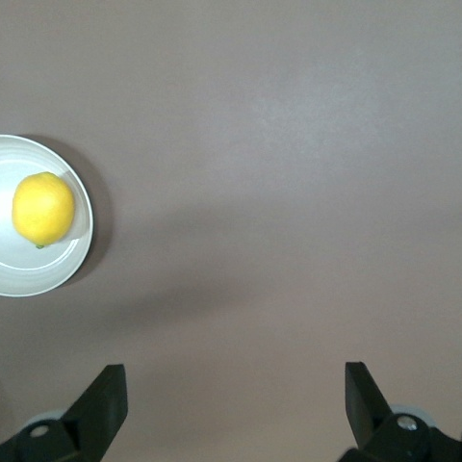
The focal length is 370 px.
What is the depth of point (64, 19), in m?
0.439
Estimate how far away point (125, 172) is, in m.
0.469
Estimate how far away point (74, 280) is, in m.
0.489
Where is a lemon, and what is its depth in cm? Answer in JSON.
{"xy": [43, 204], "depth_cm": 41.1}
